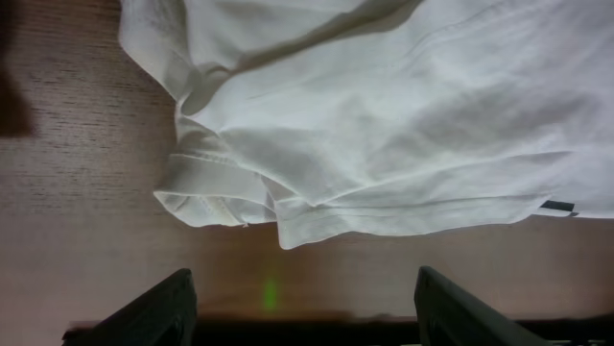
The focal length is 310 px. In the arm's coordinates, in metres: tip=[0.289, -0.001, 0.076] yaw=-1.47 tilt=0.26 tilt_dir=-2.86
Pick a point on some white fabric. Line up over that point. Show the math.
White fabric: pixel (390, 116)
Going straight down, the gripper lands at: (299, 134)
Gap right in the picture ≈ 0.047 m
Gap up in the picture ≈ 0.006 m
Picture right, in the arm's axes = (cos(yaw), sin(yaw)) = (cos(-1.47), sin(-1.47)) = (0.101, -0.995)
Picture up, in the arm's axes = (-sin(yaw), cos(yaw)) = (0.995, 0.101)
Move = gap right × picture right + gap up × picture up = 0.047 × (0.101, -0.995) + 0.006 × (0.995, 0.101) = (0.011, -0.046) m
New position = tip + move = (0.289, -0.001) + (0.011, -0.046) = (0.300, -0.047) m
Distance to move = √(0.011² + (-0.046)²) = 0.047 m
Lined up already (within 0.02 m)? 0.047 ≥ 0.02, so no
